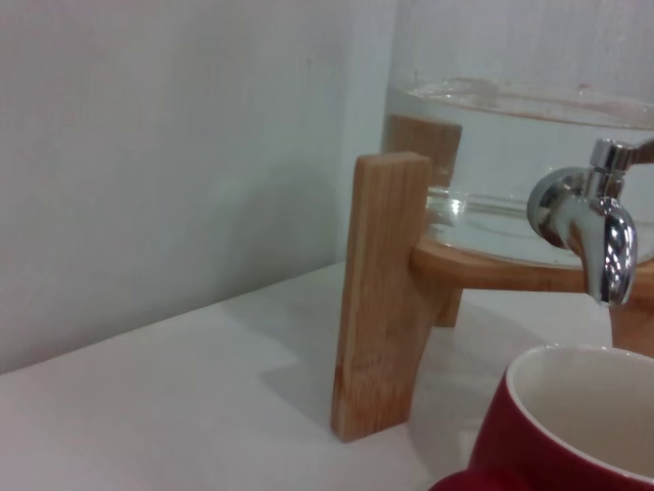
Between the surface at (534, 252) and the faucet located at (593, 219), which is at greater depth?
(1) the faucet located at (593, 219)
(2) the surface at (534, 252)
2
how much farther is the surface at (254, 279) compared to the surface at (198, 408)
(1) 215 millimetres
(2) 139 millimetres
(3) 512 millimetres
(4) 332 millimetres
2
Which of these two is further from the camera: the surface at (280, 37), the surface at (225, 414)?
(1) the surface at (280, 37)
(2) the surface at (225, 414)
1
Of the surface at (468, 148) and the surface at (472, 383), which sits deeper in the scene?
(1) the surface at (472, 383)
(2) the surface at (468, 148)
1
